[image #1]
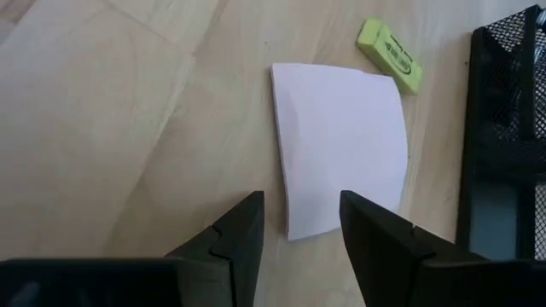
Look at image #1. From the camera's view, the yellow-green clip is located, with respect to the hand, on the right.
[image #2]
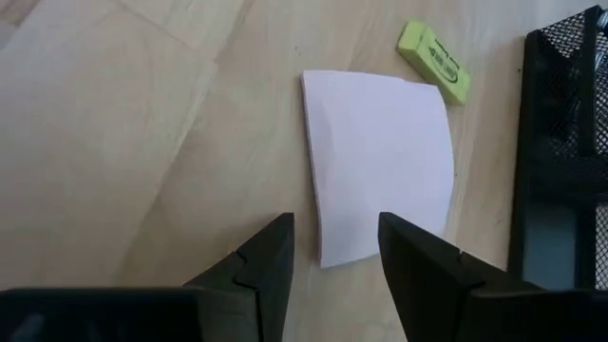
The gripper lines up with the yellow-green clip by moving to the right.
